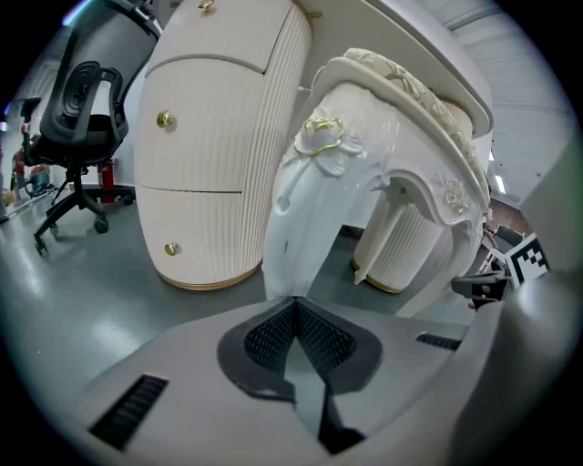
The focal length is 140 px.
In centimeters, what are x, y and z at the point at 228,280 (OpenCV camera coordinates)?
(-17.1, 13.3, 33.4)

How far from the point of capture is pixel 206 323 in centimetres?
6.4

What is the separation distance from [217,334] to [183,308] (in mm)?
317

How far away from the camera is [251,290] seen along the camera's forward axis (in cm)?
34.2

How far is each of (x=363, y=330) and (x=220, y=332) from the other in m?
0.075

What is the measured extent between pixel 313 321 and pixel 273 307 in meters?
0.030

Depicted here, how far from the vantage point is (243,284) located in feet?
1.165

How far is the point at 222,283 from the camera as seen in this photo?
12.87 inches

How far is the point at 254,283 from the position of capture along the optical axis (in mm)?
366

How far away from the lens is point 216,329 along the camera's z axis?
60mm

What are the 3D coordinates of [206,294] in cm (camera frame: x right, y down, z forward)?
(-22.0, 16.2, 29.9)

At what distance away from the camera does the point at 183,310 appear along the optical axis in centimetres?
24.3

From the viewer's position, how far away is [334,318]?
0.075 m

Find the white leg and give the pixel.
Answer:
(305, 210)
